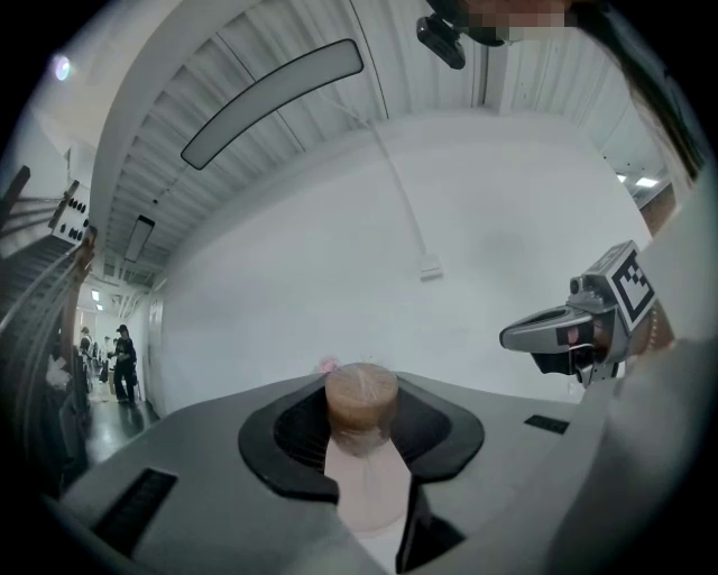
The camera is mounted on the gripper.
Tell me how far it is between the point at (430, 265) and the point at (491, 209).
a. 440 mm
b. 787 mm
a
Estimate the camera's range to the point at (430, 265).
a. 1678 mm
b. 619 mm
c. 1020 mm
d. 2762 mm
b
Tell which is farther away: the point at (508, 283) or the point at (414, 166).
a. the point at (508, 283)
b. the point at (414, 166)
b
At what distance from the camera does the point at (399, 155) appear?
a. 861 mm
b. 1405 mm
a
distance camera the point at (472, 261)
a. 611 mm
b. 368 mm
a
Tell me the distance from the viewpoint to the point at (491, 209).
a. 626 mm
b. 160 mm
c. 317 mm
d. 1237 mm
a
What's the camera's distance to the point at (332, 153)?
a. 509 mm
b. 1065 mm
b
